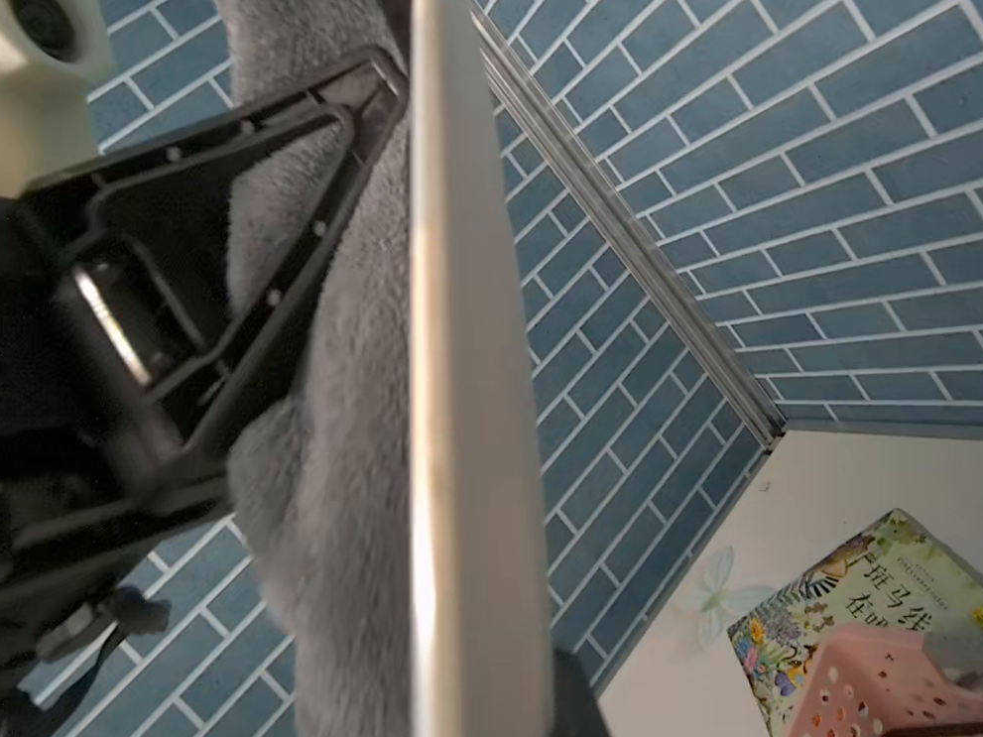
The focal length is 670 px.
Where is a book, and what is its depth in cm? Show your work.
Position in the image: (895, 581)
Endpoints: (742, 667), (963, 567)
Size in the image = √((963 − 742)² + (667 − 567)²) = 243 px
Actual size ≈ 19.3 cm
Depth = focal length × actual size ÷ size in the image = 670 × 19.3 ÷ 243 = 53.2 cm
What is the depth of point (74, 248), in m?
0.12
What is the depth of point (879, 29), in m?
0.47
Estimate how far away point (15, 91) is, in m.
0.15
